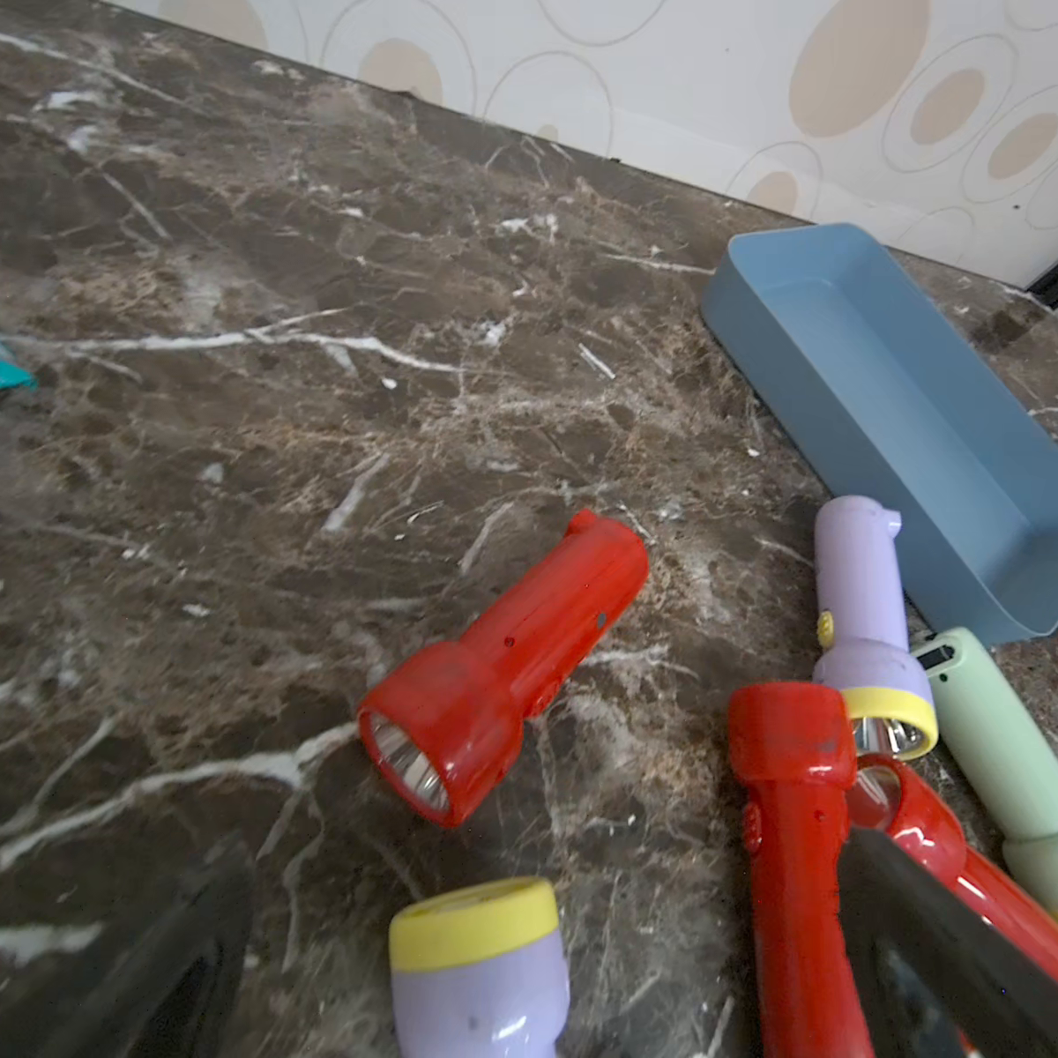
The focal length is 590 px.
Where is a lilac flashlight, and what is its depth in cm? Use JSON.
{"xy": [866, 666], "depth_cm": 24.8}
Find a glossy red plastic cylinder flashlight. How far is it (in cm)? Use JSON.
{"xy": [790, 729], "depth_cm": 21.8}
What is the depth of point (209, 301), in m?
0.252
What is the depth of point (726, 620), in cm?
28.1
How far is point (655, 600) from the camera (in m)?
0.270
